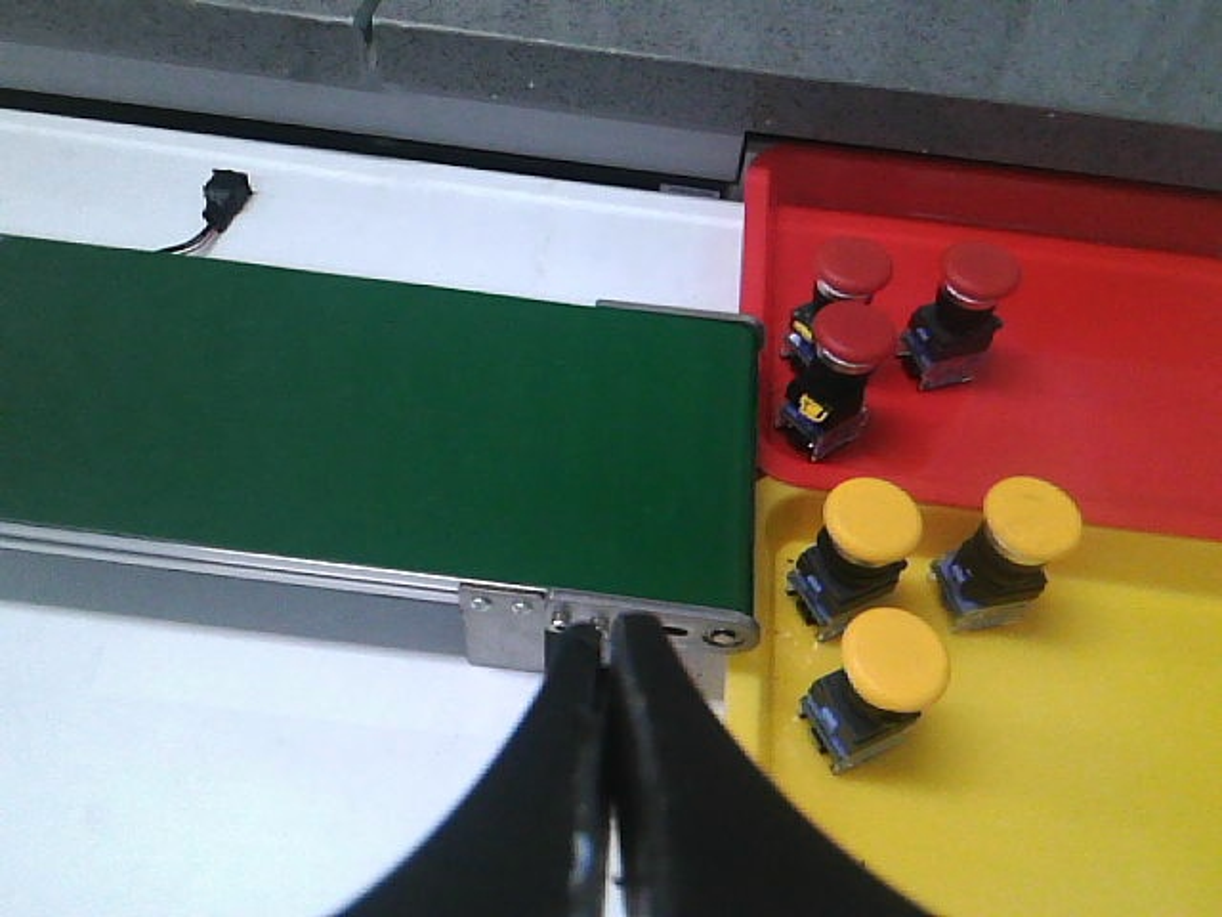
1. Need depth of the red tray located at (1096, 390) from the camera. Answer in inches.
20 in
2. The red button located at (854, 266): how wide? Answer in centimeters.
4 cm
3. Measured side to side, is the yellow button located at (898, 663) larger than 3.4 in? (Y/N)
N
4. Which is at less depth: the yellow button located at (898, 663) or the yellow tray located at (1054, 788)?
The yellow button
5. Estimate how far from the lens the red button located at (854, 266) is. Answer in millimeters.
452 mm
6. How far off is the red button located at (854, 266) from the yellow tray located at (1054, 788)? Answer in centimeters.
24 cm
